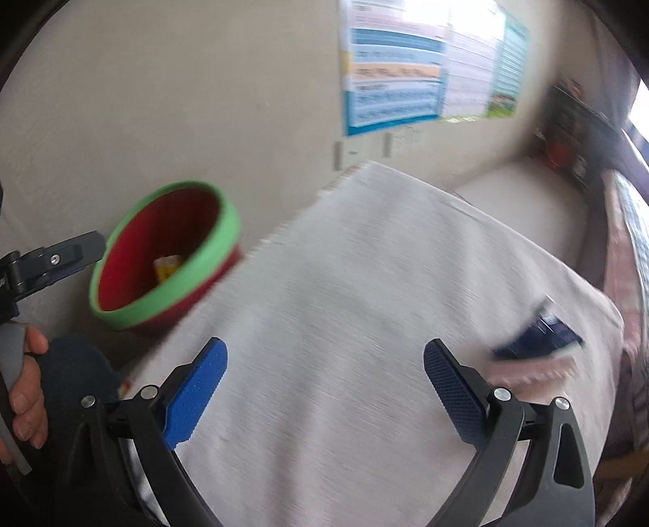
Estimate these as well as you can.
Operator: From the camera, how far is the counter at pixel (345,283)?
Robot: About 242 millimetres.
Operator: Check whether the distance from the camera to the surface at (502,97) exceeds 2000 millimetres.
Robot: No.
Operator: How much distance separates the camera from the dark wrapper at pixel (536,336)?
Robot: About 155 millimetres.
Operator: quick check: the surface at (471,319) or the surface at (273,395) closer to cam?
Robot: The surface at (273,395).
